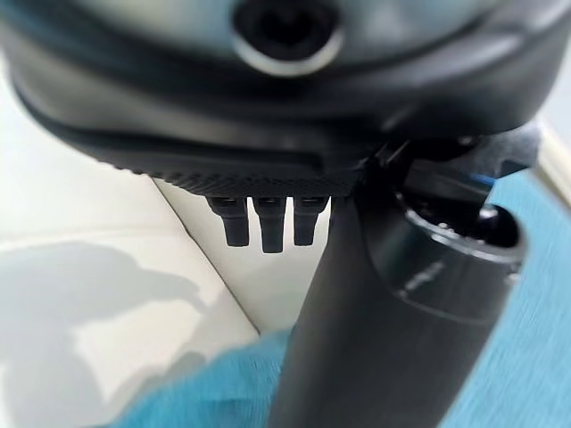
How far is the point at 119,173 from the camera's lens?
11.66 inches

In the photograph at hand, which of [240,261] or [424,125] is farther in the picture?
[240,261]

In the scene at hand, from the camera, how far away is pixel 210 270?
0.34 metres

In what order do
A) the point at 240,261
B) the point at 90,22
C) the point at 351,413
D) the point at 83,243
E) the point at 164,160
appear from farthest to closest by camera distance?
1. the point at 240,261
2. the point at 83,243
3. the point at 351,413
4. the point at 164,160
5. the point at 90,22

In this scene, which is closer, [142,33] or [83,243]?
[142,33]

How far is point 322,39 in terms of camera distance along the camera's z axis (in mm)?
42

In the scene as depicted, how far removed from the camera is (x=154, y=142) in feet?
0.18

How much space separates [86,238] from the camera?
9.27 inches

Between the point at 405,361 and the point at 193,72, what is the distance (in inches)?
3.15

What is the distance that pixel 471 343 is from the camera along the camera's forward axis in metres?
0.07

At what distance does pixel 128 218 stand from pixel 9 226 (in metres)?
0.09

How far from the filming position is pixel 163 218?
1.053 ft

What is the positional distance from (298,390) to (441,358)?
56 millimetres

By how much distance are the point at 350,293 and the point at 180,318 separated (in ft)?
0.81

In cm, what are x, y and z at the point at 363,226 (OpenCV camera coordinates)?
(1.7, 0.0, 7.0)

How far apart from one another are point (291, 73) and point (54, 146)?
0.30 metres

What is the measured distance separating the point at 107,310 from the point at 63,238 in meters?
0.07

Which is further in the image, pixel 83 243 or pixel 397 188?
pixel 83 243

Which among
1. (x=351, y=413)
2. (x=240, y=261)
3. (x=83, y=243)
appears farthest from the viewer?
(x=240, y=261)

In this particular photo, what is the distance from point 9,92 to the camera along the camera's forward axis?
0.753 ft

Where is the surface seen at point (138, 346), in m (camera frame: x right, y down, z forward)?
(-0.134, 0.103, 0.228)

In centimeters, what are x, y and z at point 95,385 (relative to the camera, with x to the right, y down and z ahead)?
(-14.5, 11.5, 19.2)

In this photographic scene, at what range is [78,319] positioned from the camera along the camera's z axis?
203 millimetres
